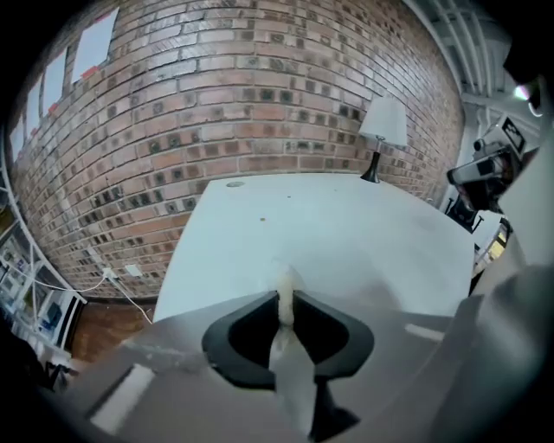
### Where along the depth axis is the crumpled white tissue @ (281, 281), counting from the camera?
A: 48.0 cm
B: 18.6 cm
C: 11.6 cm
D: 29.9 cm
C

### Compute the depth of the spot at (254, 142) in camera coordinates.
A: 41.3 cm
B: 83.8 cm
A

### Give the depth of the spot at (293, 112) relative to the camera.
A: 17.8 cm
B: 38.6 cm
B

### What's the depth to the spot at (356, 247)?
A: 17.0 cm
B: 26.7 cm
A

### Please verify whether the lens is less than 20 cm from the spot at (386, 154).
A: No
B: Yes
A

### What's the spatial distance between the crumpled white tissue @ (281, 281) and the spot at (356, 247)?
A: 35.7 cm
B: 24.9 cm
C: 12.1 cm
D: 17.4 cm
C

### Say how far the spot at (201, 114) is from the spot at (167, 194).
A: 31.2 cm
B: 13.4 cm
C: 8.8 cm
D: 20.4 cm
A

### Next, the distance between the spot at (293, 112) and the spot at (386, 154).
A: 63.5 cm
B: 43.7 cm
A

